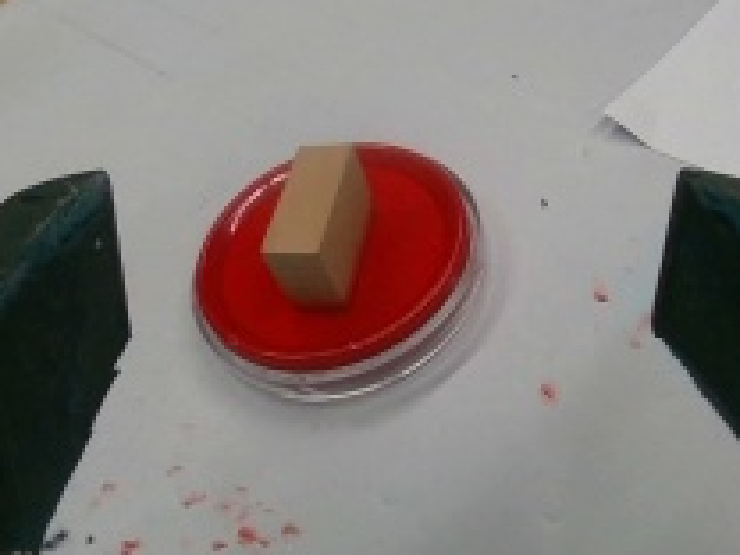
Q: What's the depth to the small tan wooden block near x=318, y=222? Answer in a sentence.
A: That's 18.0 centimetres.
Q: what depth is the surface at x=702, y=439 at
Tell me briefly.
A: 16.3 centimetres or so.
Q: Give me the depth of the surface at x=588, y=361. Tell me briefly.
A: About 18.1 centimetres from the camera.
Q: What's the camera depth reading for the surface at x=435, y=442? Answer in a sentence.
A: I'd estimate 17.9 centimetres.
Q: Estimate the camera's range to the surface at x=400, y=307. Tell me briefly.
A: Roughly 18.8 centimetres.
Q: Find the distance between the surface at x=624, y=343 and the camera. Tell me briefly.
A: Roughly 18.2 centimetres.
